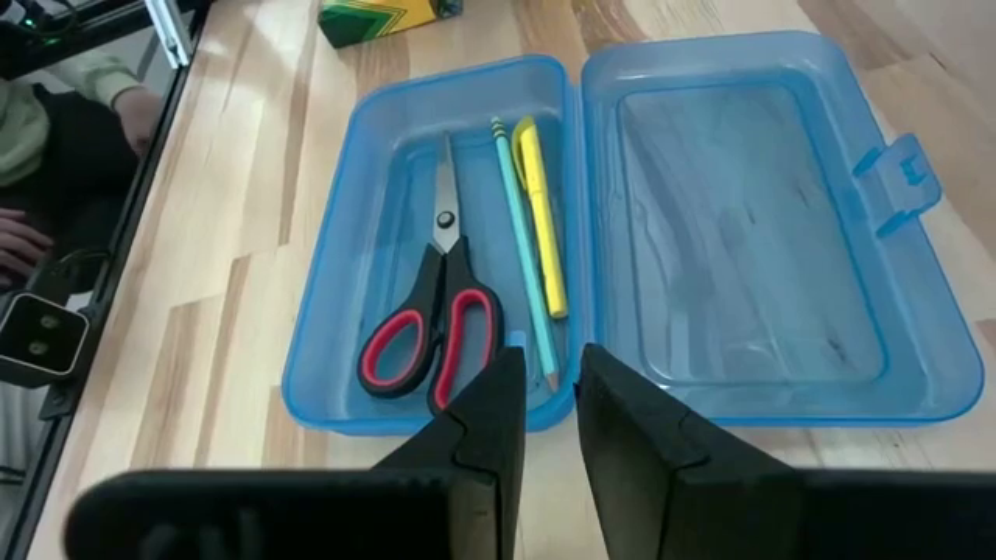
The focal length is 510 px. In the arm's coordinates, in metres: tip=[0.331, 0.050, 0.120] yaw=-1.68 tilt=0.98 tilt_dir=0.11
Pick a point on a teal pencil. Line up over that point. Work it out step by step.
Teal pencil: pixel (520, 224)
Where the gripper would land: (620, 488)
Gap right in the picture ≈ -0.036 m
Gap up in the picture ≈ 0.137 m
Picture right, in the arm's axes = (cos(yaw), sin(yaw)) = (cos(-1.68), sin(-1.68)) = (-0.109, -0.994)
Picture up, in the arm's axes = (-sin(yaw), cos(yaw)) = (0.994, -0.109)
Move = gap right × picture right + gap up × picture up = -0.036 × (-0.109, -0.994) + 0.137 × (0.994, -0.109) = (0.140, 0.021) m
New position = tip + move = (0.331, 0.050) + (0.140, 0.021) = (0.471, 0.071) m
Distance to move = √(0.140² + 0.021²) = 0.142 m
Already lined up (within 0.02 m)? 0.142 ≥ 0.02, so no
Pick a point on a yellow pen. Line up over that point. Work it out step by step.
Yellow pen: pixel (526, 154)
Where the gripper would land: (620, 488)
Gap right in the picture ≈ -0.029 m
Gap up in the picture ≈ 0.182 m
Picture right, in the arm's axes = (cos(yaw), sin(yaw)) = (cos(-1.68), sin(-1.68)) = (-0.109, -0.994)
Picture up, in the arm's axes = (-sin(yaw), cos(yaw)) = (0.994, -0.109)
Move = gap right × picture right + gap up × picture up = -0.029 × (-0.109, -0.994) + 0.182 × (0.994, -0.109) = (0.184, 0.009) m
New position = tip + move = (0.331, 0.050) + (0.184, 0.009) = (0.515, 0.059) m
Distance to move = √(0.184² + 0.009²) = 0.184 m
Already lined up (within 0.02 m)? 0.184 ≥ 0.02, so no
